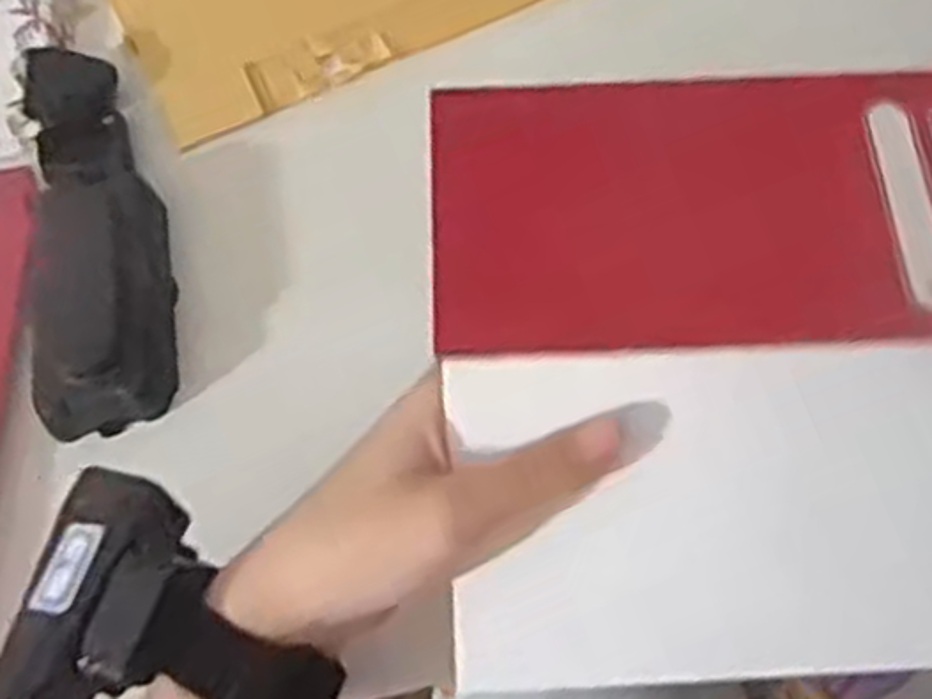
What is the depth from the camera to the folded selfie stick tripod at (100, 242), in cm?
49.2
